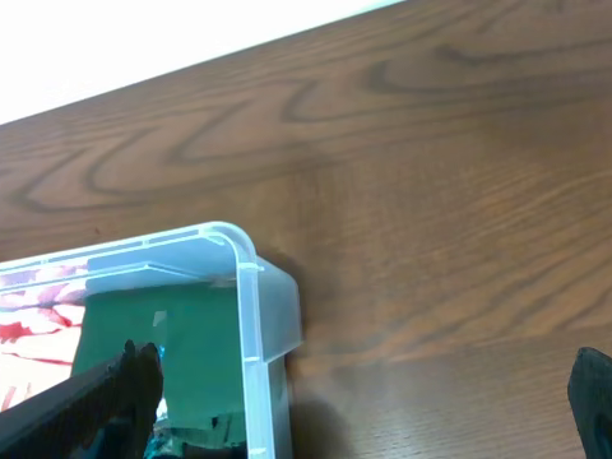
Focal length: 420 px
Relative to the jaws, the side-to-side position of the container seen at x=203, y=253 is 117 mm to the left.
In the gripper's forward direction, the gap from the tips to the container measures 189 mm.
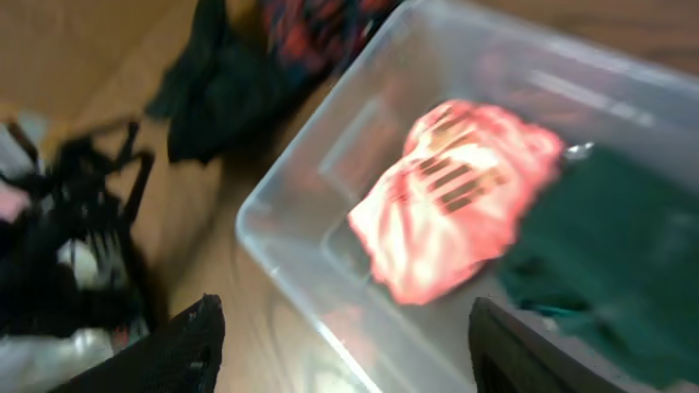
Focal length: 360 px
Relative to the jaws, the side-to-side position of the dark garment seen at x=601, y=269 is 183 mm to the right.
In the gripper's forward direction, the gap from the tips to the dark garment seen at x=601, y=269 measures 138 mm.
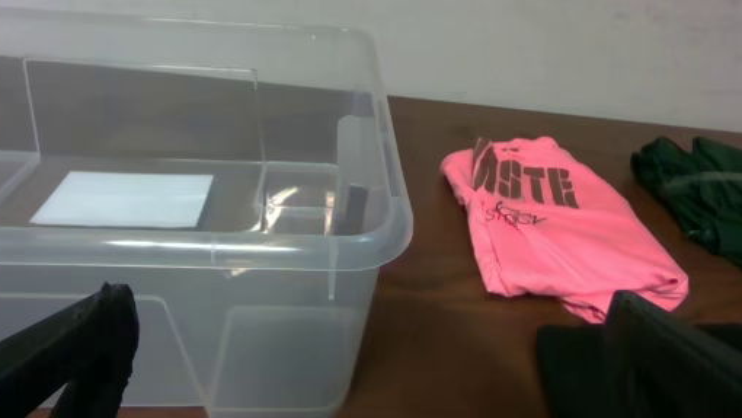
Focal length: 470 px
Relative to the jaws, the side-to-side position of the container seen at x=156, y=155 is 197 mm to the left.
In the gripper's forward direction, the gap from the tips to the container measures 317 mm.
